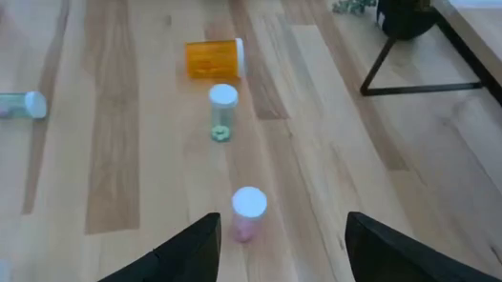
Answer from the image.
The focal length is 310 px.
Question: The small orange medicine bottle, left or right of the fingertips, and how much? A rough figure will do.
Answer: 0.06 m to the left, approximately.

Question: Checking alignment with the white cap seen at (x=248, y=200): does the arm go left or right?
Answer: Left!

Question: wrist cam says up or down from the tool axis for the small orange medicine bottle?
Answer: Go up to aim at the small orange medicine bottle.

Question: 0.08 m forward along the gripper axis — would that still leave it short of the white cap seen at (x=248, y=200)?
Answer: Yes.

Question: How much further along its pointing direction must the tool tip go to reach the level of the small orange medicine bottle? A rough figure will do.
Answer: 0.29 m more.

